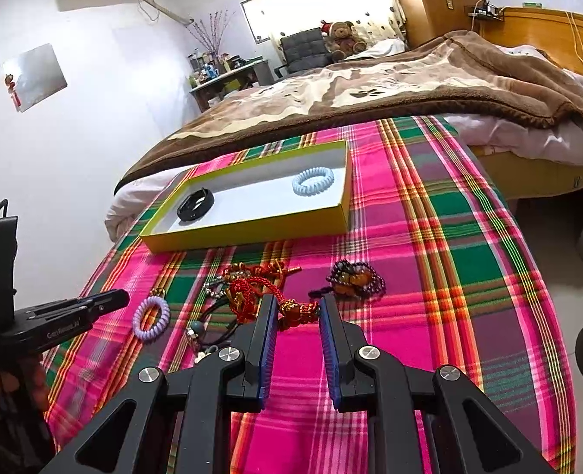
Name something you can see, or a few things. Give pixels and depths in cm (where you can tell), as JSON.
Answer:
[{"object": "cluttered desk", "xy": [220, 76], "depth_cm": 219.7}, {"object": "bed", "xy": [384, 89], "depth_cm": 85.1}, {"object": "grey chair", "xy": [302, 50], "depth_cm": 208.2}, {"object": "wooden headboard", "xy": [577, 37]}, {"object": "teddy bear", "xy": [343, 35], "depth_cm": 192.0}]

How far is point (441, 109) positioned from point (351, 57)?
6.615 feet

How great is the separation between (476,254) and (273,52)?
112.49 inches

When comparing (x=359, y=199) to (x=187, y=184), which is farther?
(x=187, y=184)

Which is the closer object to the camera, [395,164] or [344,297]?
[344,297]

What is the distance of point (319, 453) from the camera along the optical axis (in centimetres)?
11.5

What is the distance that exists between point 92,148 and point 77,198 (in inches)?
13.85

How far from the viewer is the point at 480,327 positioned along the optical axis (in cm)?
13.6

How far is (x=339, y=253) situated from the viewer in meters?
0.234

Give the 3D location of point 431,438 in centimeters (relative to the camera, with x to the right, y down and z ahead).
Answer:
(3.8, 5.4, 4.8)

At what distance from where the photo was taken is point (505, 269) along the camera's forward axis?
15.5 cm

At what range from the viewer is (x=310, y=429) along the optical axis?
129mm

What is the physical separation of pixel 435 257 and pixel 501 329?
0.270 ft

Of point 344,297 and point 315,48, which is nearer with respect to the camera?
point 344,297

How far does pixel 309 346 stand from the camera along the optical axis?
0.175m

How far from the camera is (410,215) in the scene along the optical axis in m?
0.234

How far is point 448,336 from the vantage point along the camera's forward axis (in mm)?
142

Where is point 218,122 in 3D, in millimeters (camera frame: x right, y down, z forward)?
(-302, -470, 993)
